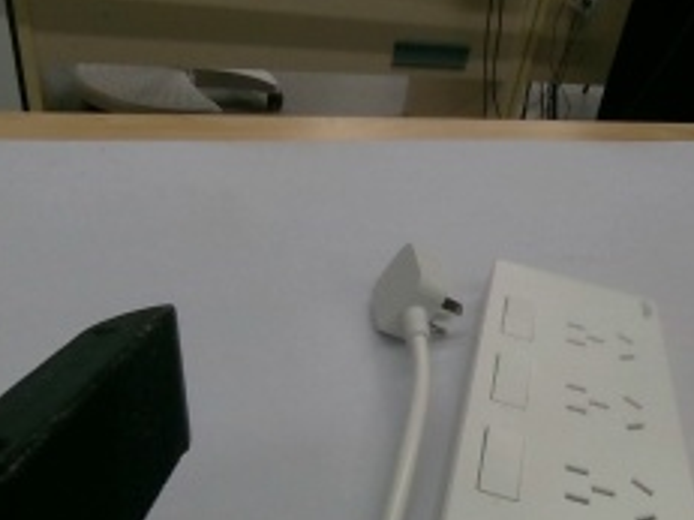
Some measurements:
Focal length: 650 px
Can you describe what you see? I see a pale tabletop with a white power strip and a plug on a white cable, a dark gripper finger at the lower left, and a few blurry items beyond the table's edge.
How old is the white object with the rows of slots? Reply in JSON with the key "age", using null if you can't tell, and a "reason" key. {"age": null, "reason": "The photo doesn't show how old it is."}
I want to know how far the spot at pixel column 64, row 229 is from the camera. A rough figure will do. 339 millimeters
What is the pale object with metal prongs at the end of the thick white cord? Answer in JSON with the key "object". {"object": "power plug"}
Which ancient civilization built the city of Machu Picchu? Machu Picchu was built by the Inca civilization in the 15th century.
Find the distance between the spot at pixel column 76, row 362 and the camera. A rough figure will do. 80 millimeters
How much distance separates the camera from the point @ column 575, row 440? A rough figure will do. 226 millimeters
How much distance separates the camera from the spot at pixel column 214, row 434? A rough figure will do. 239 millimeters
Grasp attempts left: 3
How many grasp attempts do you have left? I have 3 grasp attempts left.
